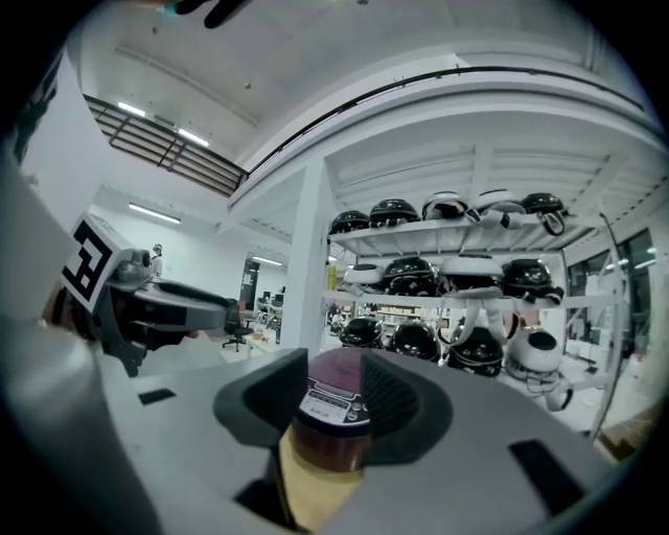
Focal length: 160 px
depth order point (361,140) vs point (210,162) - farther = point (210,162)
point (275,165) compared to point (428,167), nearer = point (428,167)
nearer of point (236,198) and point (291,308) = point (291,308)
depth to point (233,331) (feet) = 10
